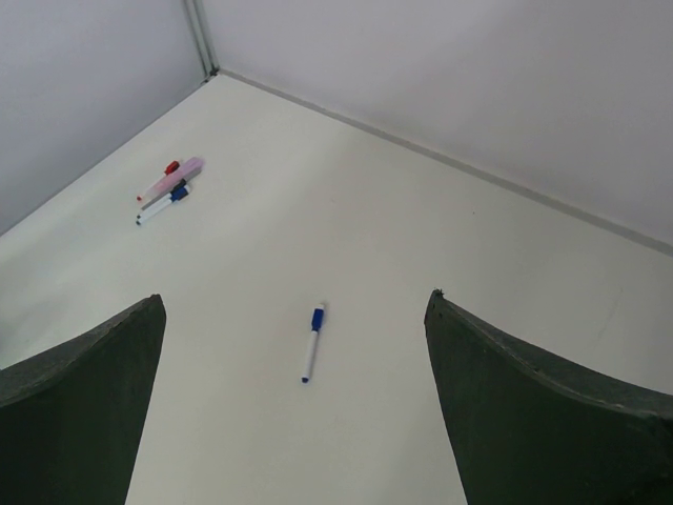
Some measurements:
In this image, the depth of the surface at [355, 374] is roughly 59 cm.
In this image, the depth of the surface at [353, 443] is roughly 54 cm.
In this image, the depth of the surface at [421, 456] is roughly 53 cm.
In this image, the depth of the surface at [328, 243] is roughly 71 cm.
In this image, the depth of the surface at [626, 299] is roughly 64 cm.
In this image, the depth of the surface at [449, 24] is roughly 65 cm.
